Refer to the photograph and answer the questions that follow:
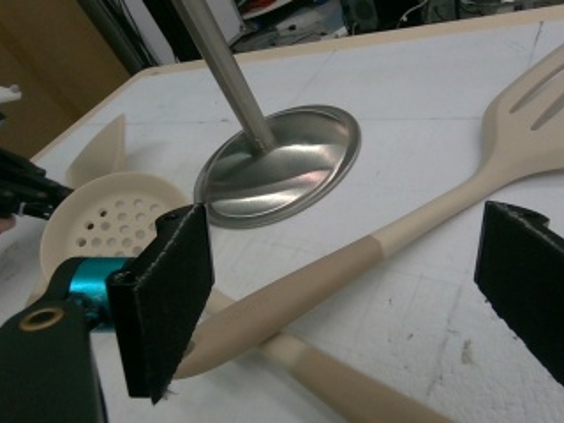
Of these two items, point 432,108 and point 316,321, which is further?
point 432,108

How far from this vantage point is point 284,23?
2662 mm

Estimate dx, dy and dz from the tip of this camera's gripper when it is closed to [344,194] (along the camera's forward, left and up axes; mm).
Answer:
(144, -27, 18)

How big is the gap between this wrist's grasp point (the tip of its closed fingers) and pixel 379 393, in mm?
77

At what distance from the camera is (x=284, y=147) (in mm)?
302

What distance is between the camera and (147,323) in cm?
6.9

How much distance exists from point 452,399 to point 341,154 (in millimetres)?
179

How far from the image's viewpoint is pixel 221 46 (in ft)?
0.828

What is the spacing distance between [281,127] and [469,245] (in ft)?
0.631

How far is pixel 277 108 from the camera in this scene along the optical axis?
38.2cm

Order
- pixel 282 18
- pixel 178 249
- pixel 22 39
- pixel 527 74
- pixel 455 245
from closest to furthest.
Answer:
pixel 178 249, pixel 455 245, pixel 527 74, pixel 22 39, pixel 282 18

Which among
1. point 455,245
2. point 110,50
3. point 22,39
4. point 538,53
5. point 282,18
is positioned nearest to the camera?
point 455,245

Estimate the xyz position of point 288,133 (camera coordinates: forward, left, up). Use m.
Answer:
(0.318, -0.006, 0.065)

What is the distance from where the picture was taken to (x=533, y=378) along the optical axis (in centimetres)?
14.2

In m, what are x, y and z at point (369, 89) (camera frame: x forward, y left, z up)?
(0.337, -0.078, 0.109)

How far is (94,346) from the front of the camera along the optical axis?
25.4cm

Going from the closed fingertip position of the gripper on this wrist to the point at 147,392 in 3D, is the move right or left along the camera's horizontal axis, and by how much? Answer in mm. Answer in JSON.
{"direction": "left", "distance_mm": 40}

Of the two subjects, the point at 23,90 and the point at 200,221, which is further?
the point at 23,90

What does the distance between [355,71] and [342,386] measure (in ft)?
1.004

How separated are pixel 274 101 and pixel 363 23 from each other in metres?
1.383

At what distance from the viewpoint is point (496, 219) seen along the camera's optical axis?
0.292 feet

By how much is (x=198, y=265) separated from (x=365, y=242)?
0.378 feet

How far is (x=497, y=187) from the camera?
205mm

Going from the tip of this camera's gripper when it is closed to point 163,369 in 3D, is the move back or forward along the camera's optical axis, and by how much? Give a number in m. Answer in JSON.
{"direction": "back", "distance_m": 0.037}

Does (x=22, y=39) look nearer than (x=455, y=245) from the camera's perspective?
No

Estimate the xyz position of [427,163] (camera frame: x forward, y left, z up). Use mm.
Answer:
(244, -95, 32)

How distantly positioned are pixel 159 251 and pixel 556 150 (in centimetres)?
20.8
